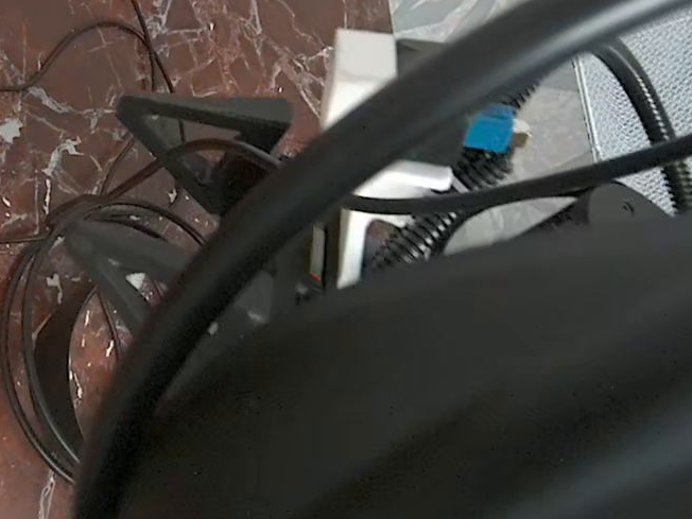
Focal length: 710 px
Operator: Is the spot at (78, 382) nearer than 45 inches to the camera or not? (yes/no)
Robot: yes
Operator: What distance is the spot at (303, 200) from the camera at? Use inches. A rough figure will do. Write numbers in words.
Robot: three inches
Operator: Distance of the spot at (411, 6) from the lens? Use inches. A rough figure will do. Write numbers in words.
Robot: thirty-nine inches
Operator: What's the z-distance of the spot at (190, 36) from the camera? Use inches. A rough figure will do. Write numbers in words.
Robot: twenty-four inches
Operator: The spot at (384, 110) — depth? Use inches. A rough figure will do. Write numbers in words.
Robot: three inches
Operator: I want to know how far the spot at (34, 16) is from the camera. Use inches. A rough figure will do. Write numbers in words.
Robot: eighteen inches
